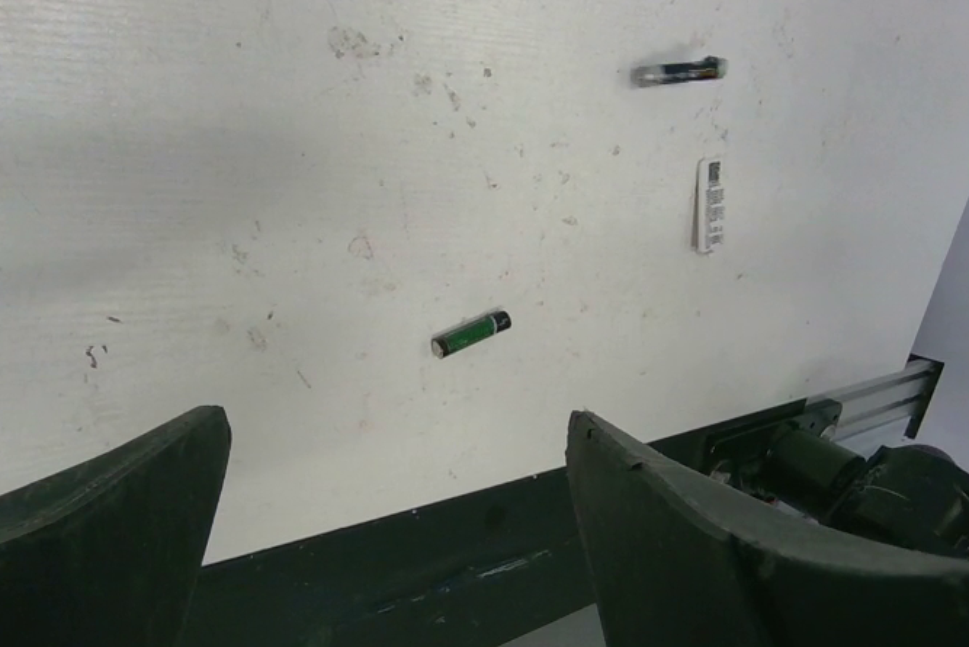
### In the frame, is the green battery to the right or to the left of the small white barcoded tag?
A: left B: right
A: left

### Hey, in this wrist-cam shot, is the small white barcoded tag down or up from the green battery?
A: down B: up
B: up

